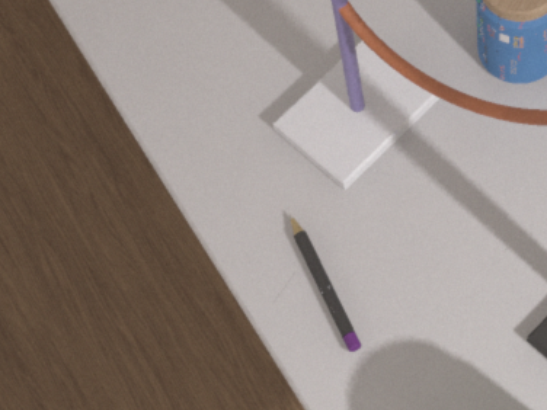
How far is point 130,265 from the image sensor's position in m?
2.23

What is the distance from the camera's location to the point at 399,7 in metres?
1.52

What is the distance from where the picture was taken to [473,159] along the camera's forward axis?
1450mm

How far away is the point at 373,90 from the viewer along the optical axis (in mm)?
1470

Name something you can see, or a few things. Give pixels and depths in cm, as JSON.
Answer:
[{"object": "marker", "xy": [325, 287], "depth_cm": 140.9}]
